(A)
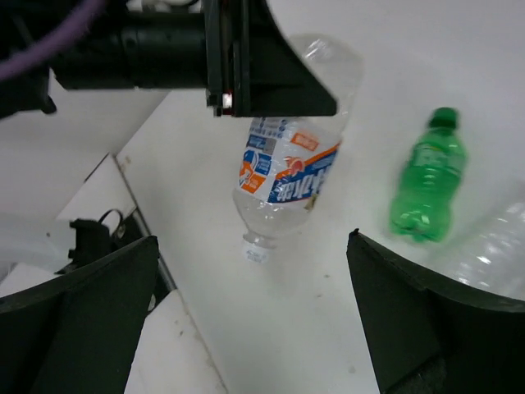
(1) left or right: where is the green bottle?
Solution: right
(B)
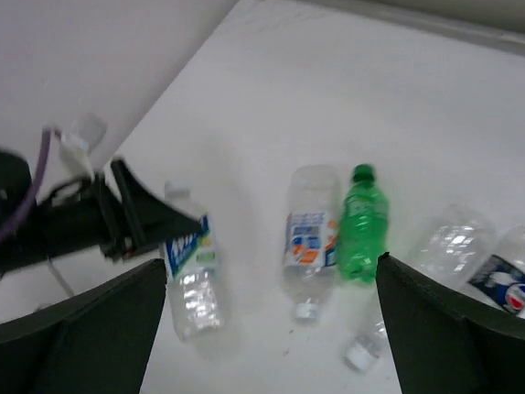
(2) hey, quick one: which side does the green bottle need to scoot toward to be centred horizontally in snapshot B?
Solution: left
